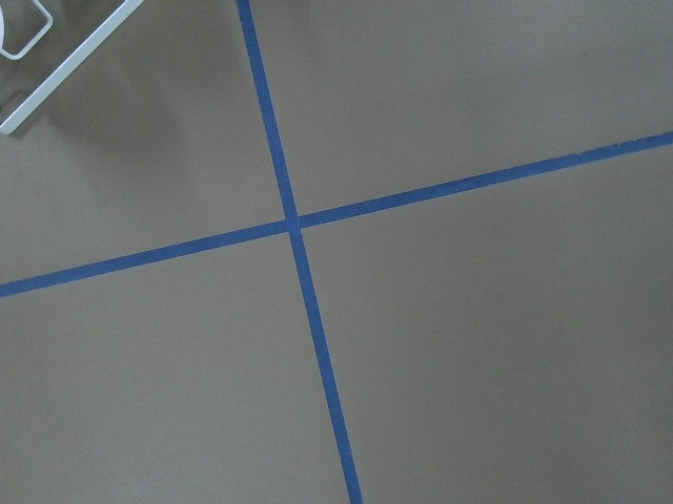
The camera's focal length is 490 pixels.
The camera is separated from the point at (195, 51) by 37.6 centimetres.
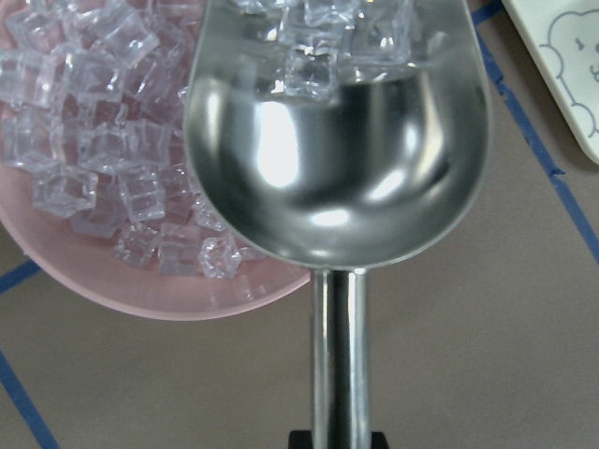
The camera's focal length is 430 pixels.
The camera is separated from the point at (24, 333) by 28.5 centimetres.
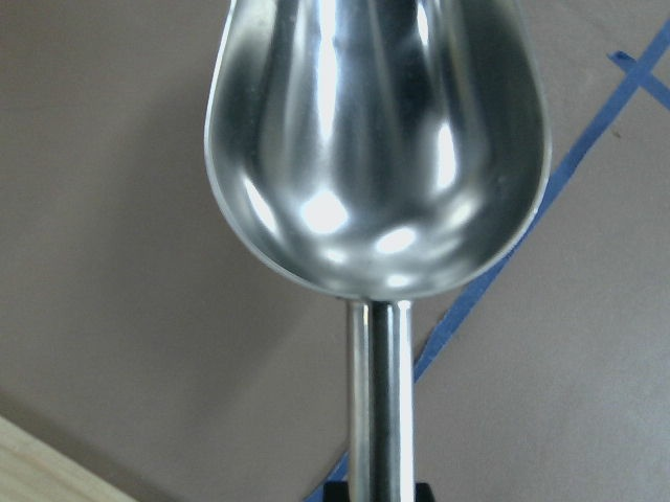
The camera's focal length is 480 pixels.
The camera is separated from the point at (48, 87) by 24.1 centimetres.
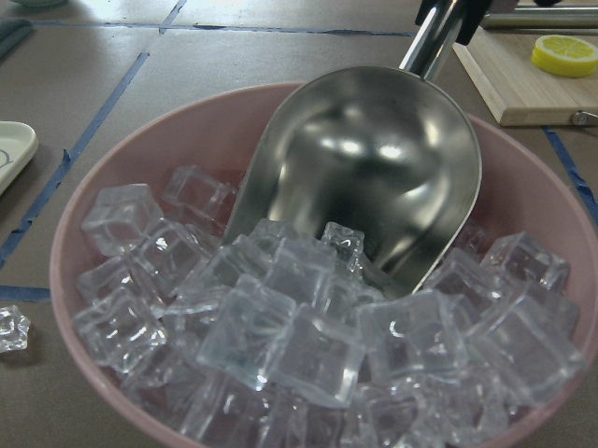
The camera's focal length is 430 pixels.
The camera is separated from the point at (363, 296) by 15.5 centimetres.
